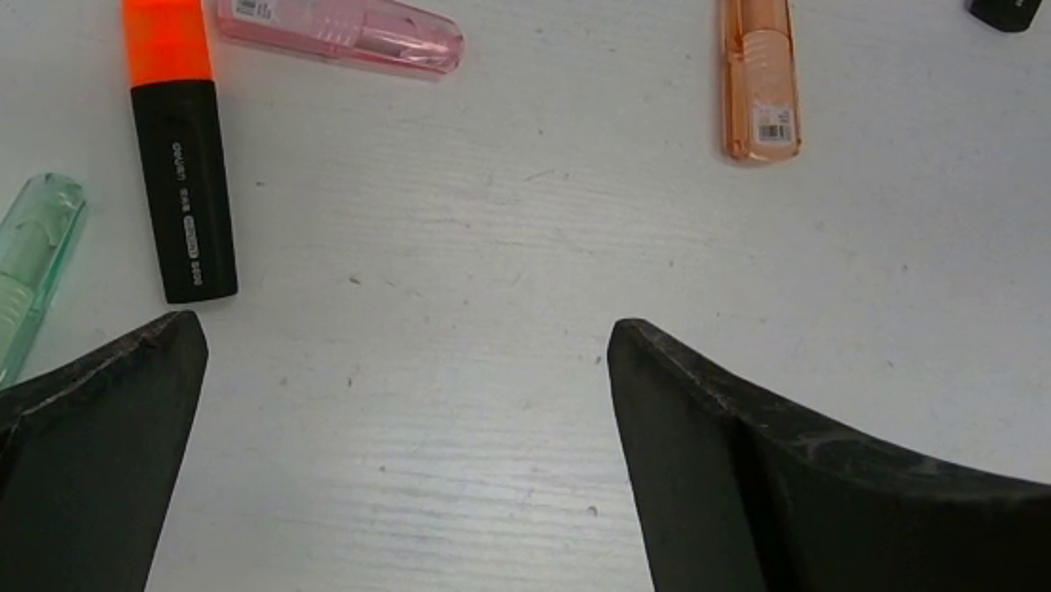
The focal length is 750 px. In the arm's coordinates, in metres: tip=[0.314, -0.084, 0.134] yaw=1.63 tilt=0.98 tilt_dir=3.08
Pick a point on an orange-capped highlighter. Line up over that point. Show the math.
Orange-capped highlighter: at (175, 114)
Going straight down, the gripper lands at: (360, 324)
Offset right in the picture ≈ -0.062 m
Offset up in the picture ≈ 0.068 m
Picture right, in the arm's axes = (cos(yaw), sin(yaw)) = (cos(1.63), sin(1.63)) = (-0.059, 0.998)
Picture up, in the arm's axes = (-sin(yaw), cos(yaw)) = (-0.998, -0.059)
Move = offset right × picture right + offset up × picture up = -0.062 × (-0.059, 0.998) + 0.068 × (-0.998, -0.059) = (-0.064, -0.066) m
New position = tip + move = (0.314, -0.084) + (-0.064, -0.066) = (0.250, -0.150) m
Length of the move = √((-0.064)² + (-0.066)²) = 0.092 m
Lined up before the move (within 0.02 m)? 0.092 ≥ 0.02, so no
